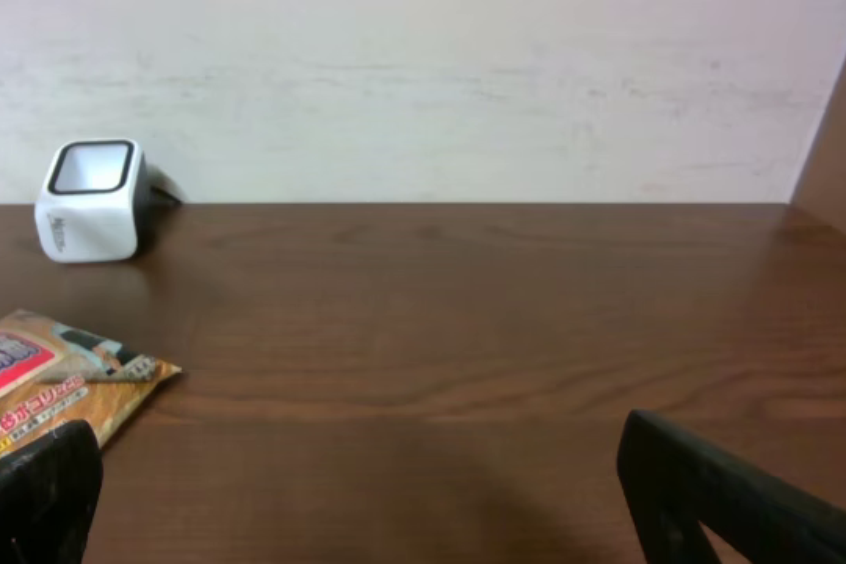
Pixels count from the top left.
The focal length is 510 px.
Should the camera swing right or left to carry the packet @ (33, 375) away from the centre of the view?
Answer:
right
Would a stick that only spans the distance from the camera to the white barcode scanner @ (93, 206) be long enough to touch the packet @ (33, 375) from the camera?
Answer:
yes
From the camera's point of view, which way should the gripper move to get away from the white barcode scanner @ (93, 206), right or left?
Answer:
right
Sorting the packet @ (33, 375) and the white barcode scanner @ (93, 206) by pixel row counted from the top, largest first, which ends up first in the list: the white barcode scanner @ (93, 206) or the packet @ (33, 375)?
Answer:
the packet
Suppose two grippers wait at opposite side edges of the image. Which one, left or right, has the longer reach to the white barcode scanner @ (93, 206)?
Answer:
right
Would a small rightward shift of the gripper, as seen by the wrist camera, take it away from or toward the packet @ (33, 375)?
Answer:
away from
